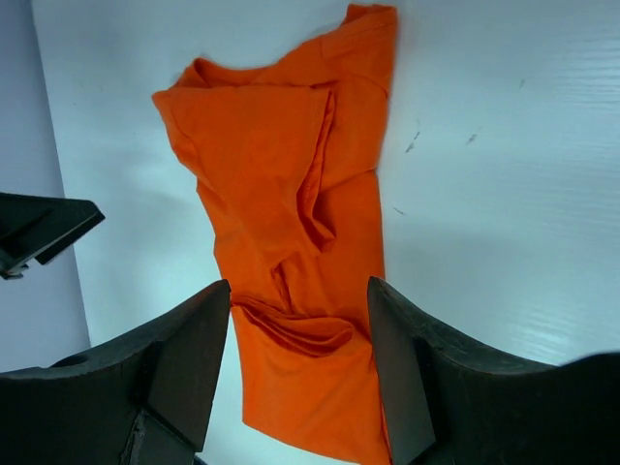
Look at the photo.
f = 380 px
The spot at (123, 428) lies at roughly 7cm from the camera.
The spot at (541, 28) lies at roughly 23cm from the camera.
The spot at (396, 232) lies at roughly 32cm from the camera.
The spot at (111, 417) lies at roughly 6cm from the camera.
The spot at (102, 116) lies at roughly 55cm from the camera.
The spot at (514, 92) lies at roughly 25cm from the camera.
